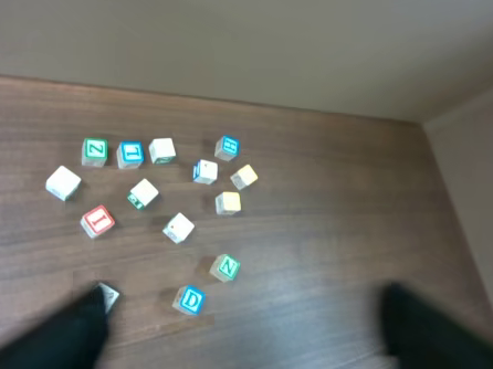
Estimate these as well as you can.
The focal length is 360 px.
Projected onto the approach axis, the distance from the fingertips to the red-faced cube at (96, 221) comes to 12.7 inches.
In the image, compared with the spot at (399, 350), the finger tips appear higher.
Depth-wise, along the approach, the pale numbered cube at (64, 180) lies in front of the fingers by 13.5 inches.
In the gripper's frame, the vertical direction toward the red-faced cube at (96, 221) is down.
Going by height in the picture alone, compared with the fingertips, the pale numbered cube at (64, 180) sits higher.
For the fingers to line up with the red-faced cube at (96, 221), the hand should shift 8.0 inches to the left.
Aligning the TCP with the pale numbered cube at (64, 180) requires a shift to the left.
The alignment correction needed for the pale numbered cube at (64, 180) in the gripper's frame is 9.7 inches to the left and 5.7 inches down.
